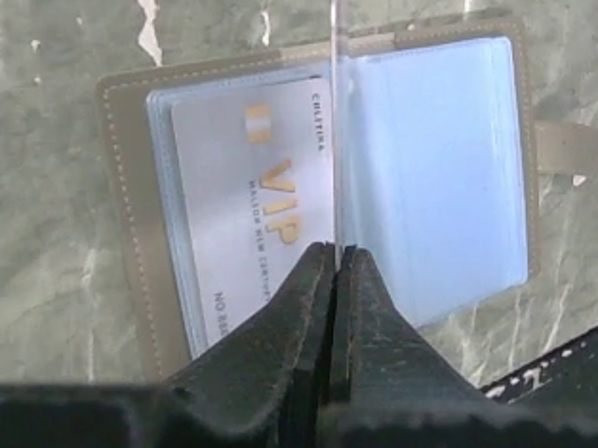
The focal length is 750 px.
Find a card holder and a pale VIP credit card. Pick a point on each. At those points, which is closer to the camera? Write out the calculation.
Card holder: at (440, 136), depth ≈ 25.9 cm
Pale VIP credit card: at (254, 145), depth ≈ 22.5 cm
Compare the depths: 22.5 < 25.9
Closer: pale VIP credit card
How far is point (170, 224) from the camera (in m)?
0.218
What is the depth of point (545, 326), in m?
0.321
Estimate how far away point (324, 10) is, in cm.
24.4
